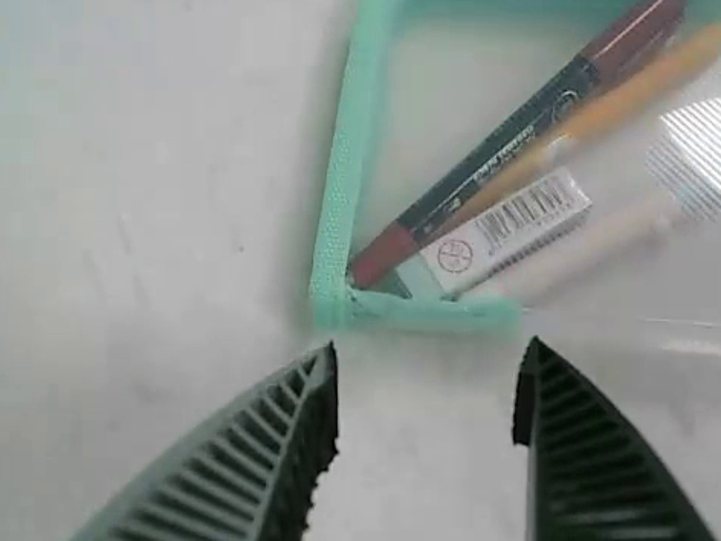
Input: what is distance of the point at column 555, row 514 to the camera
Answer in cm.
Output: 9.2 centimetres.
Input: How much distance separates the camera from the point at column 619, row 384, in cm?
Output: 20.6 centimetres.
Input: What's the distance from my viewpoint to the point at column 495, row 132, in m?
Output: 0.224 metres.
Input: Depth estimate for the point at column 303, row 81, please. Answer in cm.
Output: 24.3 centimetres.
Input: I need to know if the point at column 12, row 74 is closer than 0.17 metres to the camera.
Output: No.
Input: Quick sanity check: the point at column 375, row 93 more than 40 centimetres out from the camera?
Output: No.
